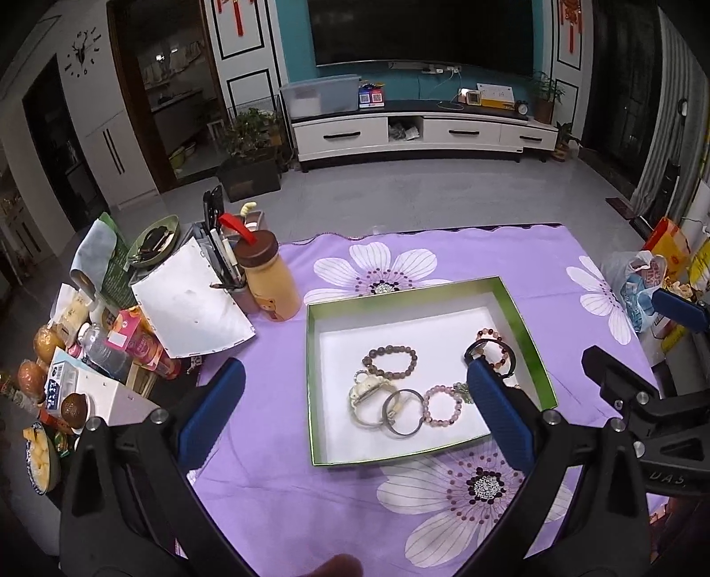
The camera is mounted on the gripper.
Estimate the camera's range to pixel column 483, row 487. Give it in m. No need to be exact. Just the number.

0.2

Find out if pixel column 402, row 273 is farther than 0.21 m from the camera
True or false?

True

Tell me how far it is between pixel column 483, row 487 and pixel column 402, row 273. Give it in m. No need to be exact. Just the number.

0.4

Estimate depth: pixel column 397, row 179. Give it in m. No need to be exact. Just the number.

1.6

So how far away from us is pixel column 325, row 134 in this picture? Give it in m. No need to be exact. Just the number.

1.5

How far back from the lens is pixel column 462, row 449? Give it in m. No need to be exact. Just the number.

0.3

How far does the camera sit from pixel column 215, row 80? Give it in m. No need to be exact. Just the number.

1.4

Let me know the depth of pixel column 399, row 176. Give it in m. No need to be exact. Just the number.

1.6

